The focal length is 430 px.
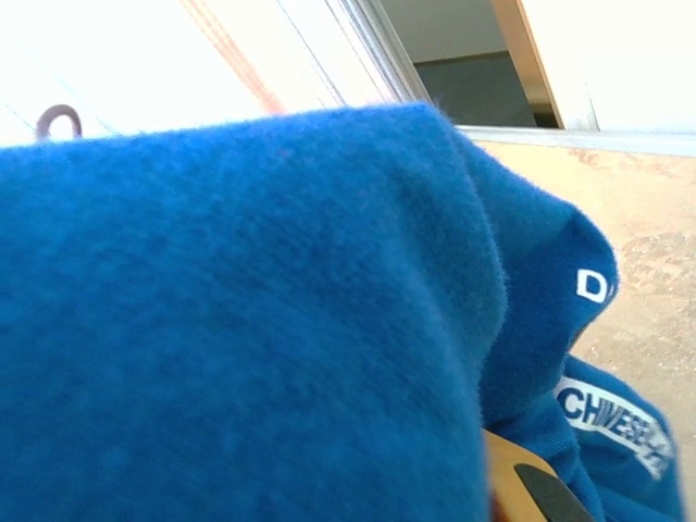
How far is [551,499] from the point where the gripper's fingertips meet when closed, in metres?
0.05

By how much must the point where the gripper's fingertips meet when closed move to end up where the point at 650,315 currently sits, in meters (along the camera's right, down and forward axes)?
(0.296, 0.022, 0.319)

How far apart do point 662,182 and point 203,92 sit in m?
0.66

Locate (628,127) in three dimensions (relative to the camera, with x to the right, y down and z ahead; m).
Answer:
(0.443, -0.205, 0.665)

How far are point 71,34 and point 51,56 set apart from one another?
41mm

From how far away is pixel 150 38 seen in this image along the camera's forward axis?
0.64m

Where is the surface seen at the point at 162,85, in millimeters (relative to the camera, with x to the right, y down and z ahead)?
(-285, -269, 662)

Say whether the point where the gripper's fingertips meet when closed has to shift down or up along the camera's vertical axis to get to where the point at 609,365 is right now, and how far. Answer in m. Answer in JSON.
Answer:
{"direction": "down", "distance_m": 0.069}

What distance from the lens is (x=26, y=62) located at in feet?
1.89

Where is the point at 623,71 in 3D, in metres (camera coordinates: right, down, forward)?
(0.395, -0.266, 0.602)

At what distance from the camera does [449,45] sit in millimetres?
3012

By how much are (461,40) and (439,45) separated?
21.3 centimetres

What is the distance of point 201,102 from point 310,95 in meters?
0.20

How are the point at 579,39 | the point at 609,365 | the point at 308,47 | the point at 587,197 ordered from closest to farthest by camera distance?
the point at 609,365
the point at 587,197
the point at 579,39
the point at 308,47

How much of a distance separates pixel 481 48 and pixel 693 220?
9.170ft

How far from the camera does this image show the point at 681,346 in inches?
15.01

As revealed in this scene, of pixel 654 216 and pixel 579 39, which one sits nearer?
pixel 654 216

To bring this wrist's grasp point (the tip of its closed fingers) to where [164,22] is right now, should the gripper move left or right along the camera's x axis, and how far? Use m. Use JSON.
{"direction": "left", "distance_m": 0.273}

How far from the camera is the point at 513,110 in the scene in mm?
2240

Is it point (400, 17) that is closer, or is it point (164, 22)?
point (164, 22)

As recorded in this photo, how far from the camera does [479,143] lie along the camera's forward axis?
0.79m

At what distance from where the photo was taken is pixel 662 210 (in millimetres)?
482

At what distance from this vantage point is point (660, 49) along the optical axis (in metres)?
0.54

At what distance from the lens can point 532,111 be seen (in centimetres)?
77.4

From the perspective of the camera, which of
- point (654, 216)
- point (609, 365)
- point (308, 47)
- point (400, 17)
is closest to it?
point (609, 365)

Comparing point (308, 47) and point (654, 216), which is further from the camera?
point (308, 47)

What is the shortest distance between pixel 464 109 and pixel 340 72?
1.97m
